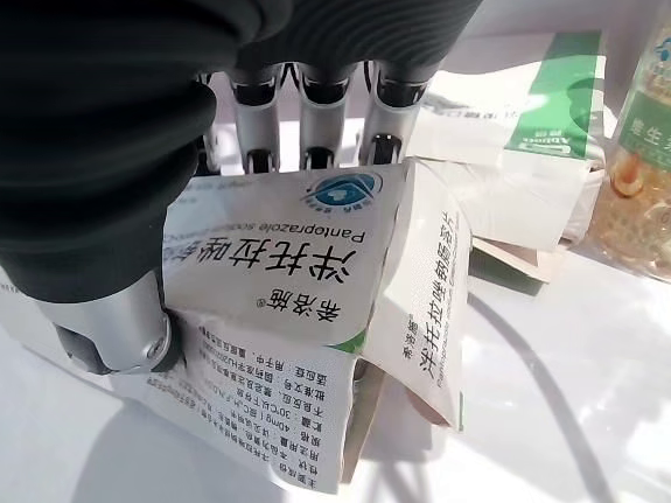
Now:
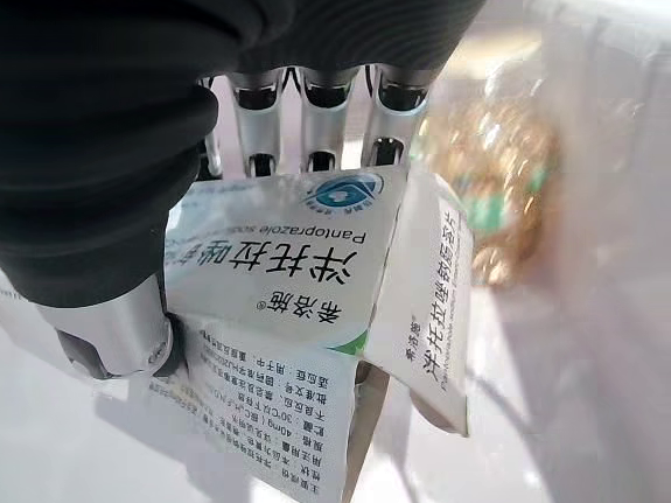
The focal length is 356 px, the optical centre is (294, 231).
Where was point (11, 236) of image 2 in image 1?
on the gripper
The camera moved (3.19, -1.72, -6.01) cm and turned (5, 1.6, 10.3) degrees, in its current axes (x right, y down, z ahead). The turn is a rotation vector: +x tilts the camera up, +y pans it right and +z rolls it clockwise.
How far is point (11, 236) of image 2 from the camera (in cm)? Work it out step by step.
Same point in image 1: it moves with the camera, so can't triangulate
Depth ≈ 4.7 cm
